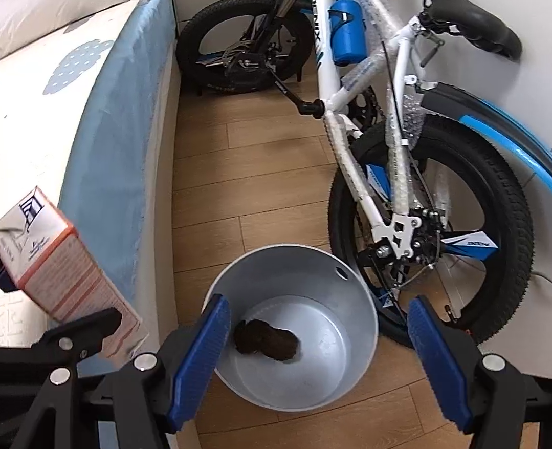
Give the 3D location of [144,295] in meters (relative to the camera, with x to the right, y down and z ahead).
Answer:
(-0.173, 0.090, 0.376)

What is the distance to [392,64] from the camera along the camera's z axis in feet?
1.44

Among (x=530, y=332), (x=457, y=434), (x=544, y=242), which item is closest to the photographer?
(x=544, y=242)

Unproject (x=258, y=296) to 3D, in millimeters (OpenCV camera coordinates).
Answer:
(-36, 137, 598)

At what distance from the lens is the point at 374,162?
1.820 ft

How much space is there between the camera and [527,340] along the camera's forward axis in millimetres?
396

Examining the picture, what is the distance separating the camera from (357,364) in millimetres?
404

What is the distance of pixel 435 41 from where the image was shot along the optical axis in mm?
406

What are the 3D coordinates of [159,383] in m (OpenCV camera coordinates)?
(-0.033, 0.043, 0.075)

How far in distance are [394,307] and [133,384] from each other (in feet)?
1.85

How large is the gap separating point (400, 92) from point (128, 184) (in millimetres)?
411

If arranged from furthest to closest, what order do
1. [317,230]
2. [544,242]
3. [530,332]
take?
1. [317,230]
2. [530,332]
3. [544,242]

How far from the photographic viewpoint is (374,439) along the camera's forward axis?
19.99 inches

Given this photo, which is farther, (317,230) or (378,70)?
(317,230)

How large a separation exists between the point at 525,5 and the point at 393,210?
15.46 inches

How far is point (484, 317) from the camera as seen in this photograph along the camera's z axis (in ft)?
1.28

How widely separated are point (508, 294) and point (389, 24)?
1.569 ft

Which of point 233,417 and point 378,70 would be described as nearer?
point 378,70

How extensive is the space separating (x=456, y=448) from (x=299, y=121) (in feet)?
3.37

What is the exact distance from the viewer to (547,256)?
343 mm

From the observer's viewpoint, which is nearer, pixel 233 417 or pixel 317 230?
pixel 233 417

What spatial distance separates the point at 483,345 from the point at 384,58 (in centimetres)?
61.3

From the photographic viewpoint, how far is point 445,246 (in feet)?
1.37
